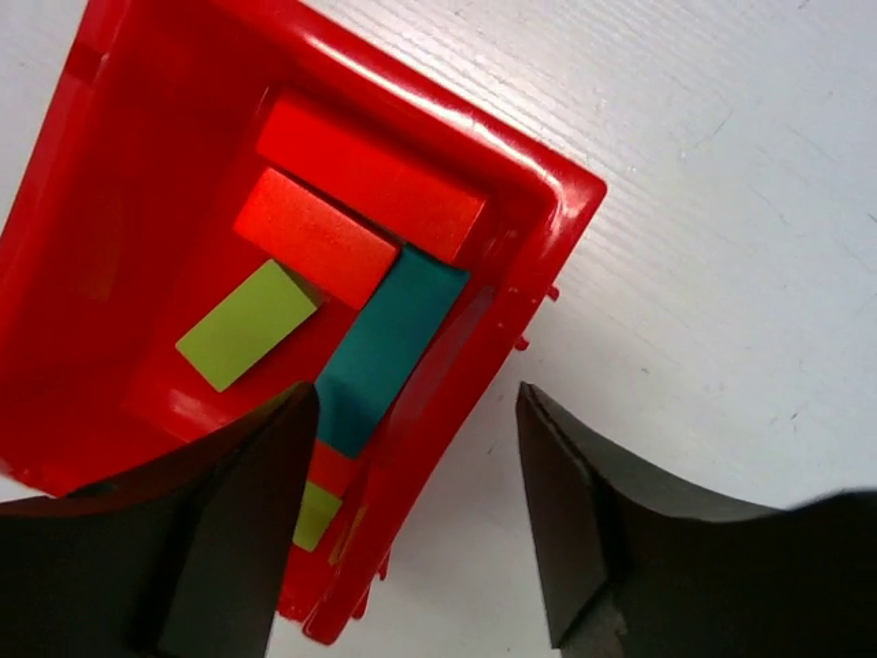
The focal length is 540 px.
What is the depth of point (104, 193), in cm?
13.6
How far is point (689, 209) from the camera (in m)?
0.194
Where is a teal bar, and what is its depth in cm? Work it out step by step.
Location: (370, 369)
Edges: (351, 329), (413, 369)
Apparent span = sqrt((413 - 351)^2 + (369 - 329)^2) = 74 px
Real span ≈ 2.4 cm
Depth = focal length * real span / apparent span = 540 * 2.4 / 74 = 17.5 cm
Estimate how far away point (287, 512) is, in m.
0.126
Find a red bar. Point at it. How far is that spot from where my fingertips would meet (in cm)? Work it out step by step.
Where the fingertips would meet: at (416, 397), depth ≈ 14.9 cm
Red bar: at (291, 222), depth ≈ 17.2 cm
Ahead = object depth - fingertip depth = 17.2 - 14.9 = 2.3 cm
Right of the fingertips ≈ -4.1 cm
Down from the fingertips ≈ -5.3 cm
Total distance = sqrt(ahead^2 + right^2 + down^2) = sqrt(2.3^2 + (-4.1)^2 + (-5.3)^2) = 7.1 cm
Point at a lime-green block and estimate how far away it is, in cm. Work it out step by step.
Location: (269, 305)
Edges: (225, 300), (270, 350)
Apparent span = sqrt((270 - 225)^2 + (350 - 300)^2) = 67 px
Real span ≈ 2.4 cm
Depth = focal length * real span / apparent span = 540 * 2.4 / 67 = 19.3 cm
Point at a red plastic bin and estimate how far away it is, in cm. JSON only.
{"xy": [119, 246], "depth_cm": 15.3}
